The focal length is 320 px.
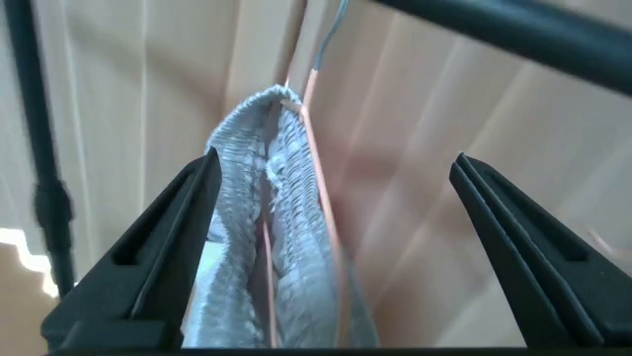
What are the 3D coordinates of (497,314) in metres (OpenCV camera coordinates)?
(0.280, 0.205, 0.487)

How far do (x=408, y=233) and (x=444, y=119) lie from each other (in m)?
0.174

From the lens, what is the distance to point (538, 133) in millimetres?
344

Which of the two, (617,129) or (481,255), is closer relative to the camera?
(617,129)

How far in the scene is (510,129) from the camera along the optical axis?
0.351 meters

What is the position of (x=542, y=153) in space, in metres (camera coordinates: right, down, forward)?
(0.254, -0.030, 0.353)

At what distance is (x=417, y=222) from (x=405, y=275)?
0.104m

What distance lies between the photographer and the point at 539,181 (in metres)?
0.370

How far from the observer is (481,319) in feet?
1.634

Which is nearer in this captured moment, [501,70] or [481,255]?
[501,70]

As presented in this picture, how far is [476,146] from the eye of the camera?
0.372 meters

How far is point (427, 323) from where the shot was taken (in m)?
0.539

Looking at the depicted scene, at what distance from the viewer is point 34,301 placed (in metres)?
0.905

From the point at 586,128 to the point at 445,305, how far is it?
12.45 inches

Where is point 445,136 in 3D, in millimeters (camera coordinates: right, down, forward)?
(155, -51, 376)

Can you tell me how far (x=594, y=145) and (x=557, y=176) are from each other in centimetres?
4.6

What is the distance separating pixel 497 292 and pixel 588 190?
0.193 meters

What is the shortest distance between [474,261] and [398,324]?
20.0 centimetres

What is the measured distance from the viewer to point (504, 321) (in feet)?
1.613

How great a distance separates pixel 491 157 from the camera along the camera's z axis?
37.3 centimetres
